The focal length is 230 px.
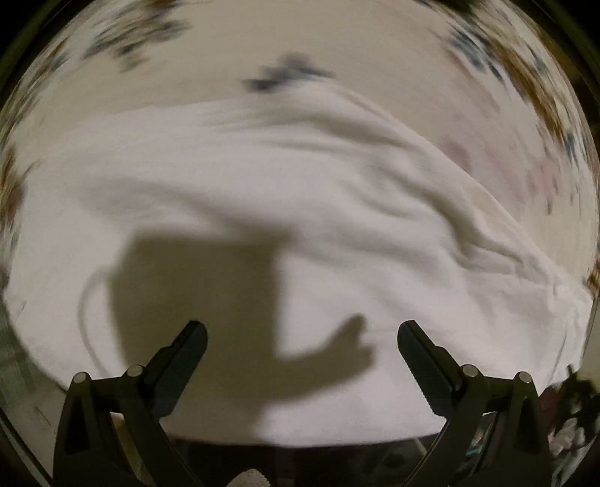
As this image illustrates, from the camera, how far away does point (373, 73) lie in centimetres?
11.1

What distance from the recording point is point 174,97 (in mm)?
110

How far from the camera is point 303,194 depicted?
120mm

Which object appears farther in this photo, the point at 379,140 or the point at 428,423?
the point at 428,423

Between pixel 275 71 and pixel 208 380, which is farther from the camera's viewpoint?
pixel 208 380

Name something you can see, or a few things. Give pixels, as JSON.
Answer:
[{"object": "cream patterned blanket", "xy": [375, 60]}]

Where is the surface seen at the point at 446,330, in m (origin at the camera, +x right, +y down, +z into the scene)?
(0.106, 0.055, 0.141)

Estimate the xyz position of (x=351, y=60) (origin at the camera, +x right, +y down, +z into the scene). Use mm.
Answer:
(32, -130, 110)

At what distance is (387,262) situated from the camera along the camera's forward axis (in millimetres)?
136

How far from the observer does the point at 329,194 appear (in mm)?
122

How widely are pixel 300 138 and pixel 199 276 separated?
0.102 metres

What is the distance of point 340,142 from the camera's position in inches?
4.65

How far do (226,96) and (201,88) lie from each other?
22 millimetres

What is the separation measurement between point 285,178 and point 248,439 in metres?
0.195

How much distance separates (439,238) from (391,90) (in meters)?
0.103

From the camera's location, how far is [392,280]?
139 millimetres

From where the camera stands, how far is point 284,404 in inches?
5.45
